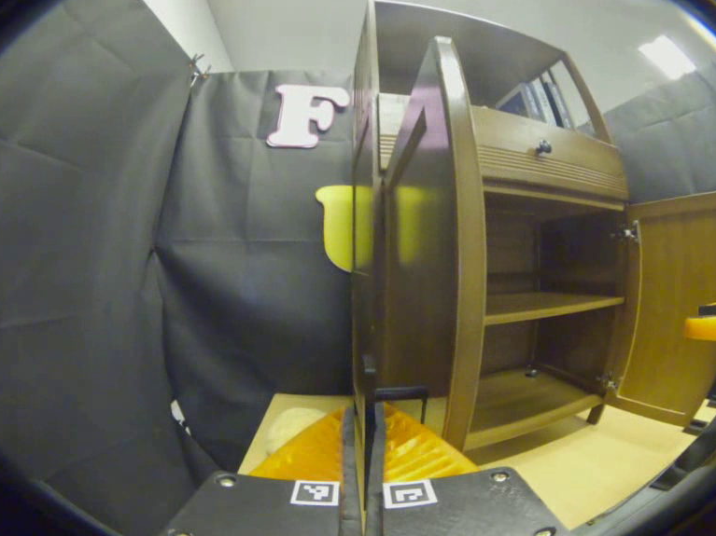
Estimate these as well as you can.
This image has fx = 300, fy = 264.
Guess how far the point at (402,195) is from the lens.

0.312 m

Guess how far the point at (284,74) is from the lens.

0.975 m

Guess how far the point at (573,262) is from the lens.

0.684 m

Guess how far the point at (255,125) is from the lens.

0.945 m

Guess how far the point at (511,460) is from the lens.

0.486 m

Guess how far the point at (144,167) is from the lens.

0.703 m

